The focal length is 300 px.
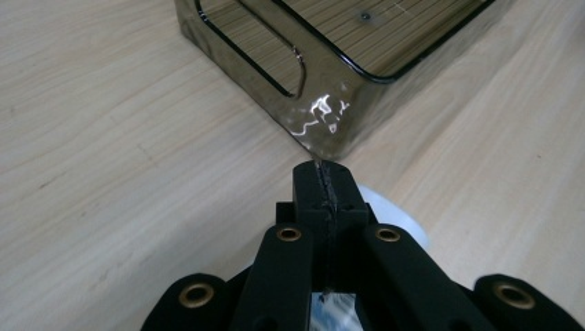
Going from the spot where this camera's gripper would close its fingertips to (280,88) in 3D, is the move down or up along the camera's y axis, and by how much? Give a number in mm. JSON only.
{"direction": "up", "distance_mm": 47}

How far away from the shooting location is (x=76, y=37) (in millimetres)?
194

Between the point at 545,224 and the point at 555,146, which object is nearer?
the point at 545,224

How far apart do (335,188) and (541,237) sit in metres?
0.172

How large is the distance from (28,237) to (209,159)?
9.0 centimetres

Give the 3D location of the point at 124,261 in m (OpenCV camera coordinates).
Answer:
(-0.078, 0.045, 0.139)

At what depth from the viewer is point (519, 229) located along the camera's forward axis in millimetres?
181

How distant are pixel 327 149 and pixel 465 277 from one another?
103 mm

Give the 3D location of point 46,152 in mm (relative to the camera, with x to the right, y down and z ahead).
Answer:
(-129, -7, 156)

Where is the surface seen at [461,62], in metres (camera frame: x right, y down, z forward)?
(0.140, -0.084, 0.243)

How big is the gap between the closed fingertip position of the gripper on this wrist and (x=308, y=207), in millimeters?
34

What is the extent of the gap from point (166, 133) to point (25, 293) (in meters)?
0.096

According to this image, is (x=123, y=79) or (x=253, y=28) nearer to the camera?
(x=123, y=79)

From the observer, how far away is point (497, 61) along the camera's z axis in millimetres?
253

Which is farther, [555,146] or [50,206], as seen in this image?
[555,146]

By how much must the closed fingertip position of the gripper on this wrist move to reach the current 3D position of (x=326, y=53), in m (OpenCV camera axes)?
(0.003, -0.051, 0.006)

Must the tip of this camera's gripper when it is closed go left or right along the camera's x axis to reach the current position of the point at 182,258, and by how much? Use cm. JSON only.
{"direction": "left", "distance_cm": 6.3}

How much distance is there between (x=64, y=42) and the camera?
0.190 metres

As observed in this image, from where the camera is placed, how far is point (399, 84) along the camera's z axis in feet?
0.417

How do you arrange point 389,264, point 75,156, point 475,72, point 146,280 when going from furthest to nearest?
point 475,72
point 75,156
point 146,280
point 389,264

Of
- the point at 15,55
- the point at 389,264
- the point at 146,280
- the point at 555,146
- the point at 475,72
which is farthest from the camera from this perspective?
the point at 475,72

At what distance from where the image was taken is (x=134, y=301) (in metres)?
0.133

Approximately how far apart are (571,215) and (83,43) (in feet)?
1.104

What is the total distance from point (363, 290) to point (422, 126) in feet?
0.528

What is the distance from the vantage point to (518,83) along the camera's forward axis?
0.803 feet

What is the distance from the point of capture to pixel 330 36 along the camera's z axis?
23.0cm

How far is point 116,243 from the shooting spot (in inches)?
5.60
